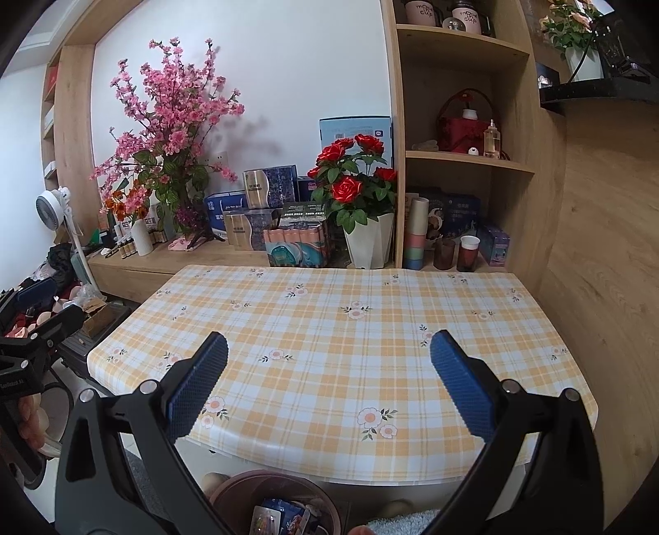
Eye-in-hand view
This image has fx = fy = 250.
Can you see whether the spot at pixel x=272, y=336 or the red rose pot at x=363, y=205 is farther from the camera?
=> the red rose pot at x=363, y=205
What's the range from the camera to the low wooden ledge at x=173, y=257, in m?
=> 1.063 metres
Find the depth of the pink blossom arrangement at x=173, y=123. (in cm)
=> 75.7 centimetres
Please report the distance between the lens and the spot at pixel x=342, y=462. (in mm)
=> 283 millimetres
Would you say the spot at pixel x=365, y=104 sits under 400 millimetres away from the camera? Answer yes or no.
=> no
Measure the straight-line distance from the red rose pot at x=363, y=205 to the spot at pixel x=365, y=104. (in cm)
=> 50.1 centimetres
